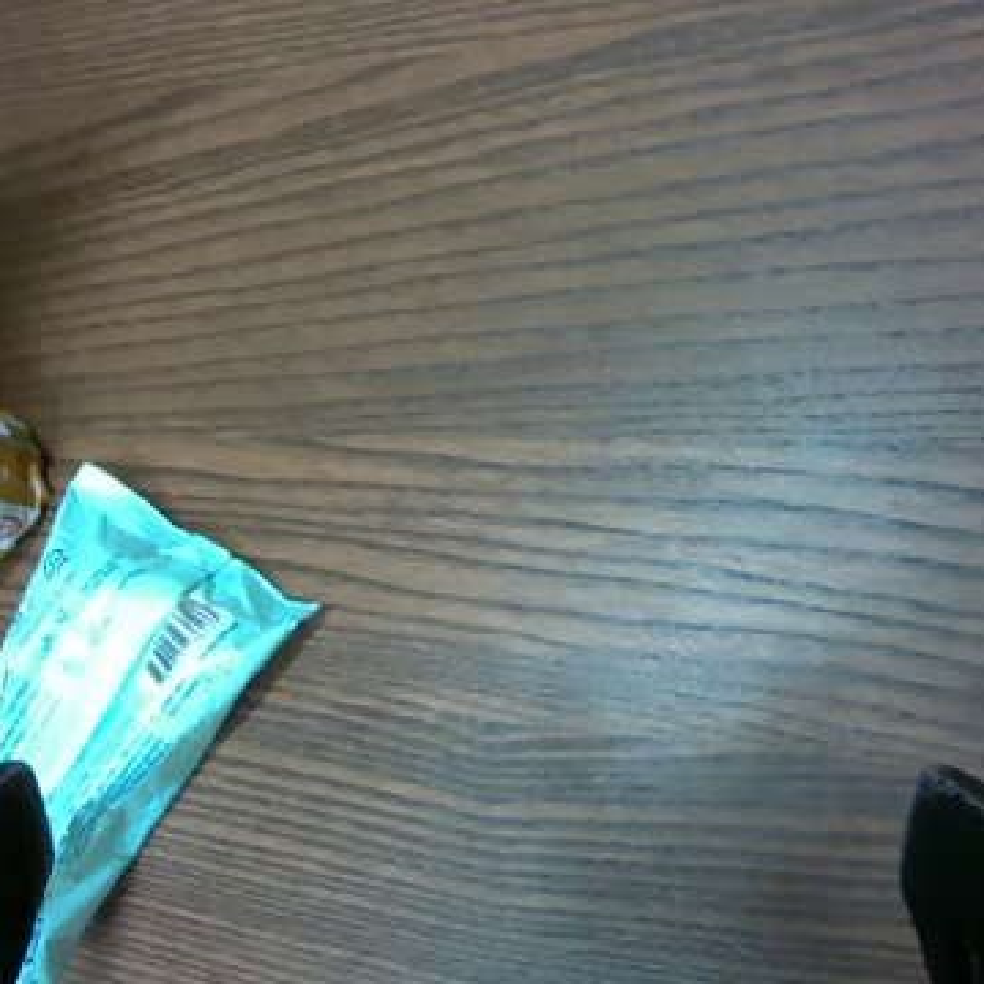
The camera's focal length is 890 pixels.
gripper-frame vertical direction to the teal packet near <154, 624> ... down
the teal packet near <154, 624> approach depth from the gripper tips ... 0.12 m
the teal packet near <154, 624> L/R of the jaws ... left
